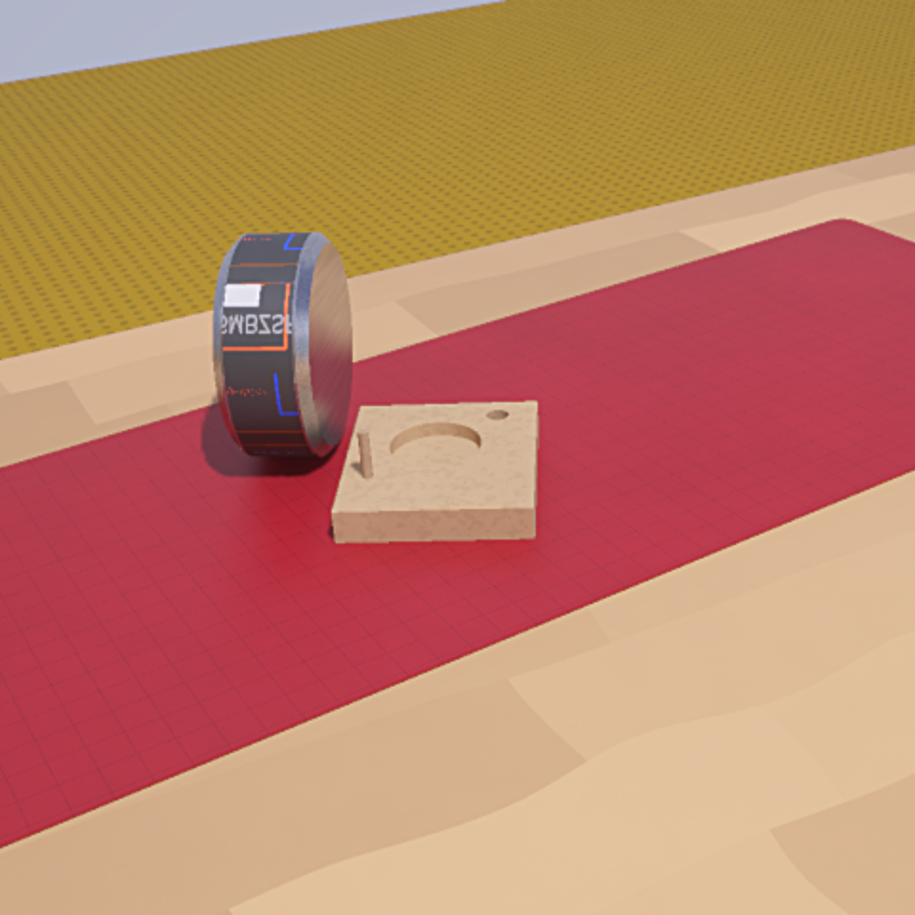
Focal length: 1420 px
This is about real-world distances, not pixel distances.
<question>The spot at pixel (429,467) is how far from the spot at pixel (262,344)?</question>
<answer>74mm</answer>
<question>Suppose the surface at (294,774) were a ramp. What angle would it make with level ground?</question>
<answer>0 degrees</answer>
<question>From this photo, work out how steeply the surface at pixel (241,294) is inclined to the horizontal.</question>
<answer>40 degrees</answer>
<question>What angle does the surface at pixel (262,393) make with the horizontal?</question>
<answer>89 degrees</answer>
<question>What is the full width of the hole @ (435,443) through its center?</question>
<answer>34mm</answer>
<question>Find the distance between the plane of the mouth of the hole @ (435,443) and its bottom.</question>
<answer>6mm</answer>
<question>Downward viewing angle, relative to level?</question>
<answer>29 degrees</answer>
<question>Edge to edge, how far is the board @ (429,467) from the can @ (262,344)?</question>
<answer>7mm</answer>
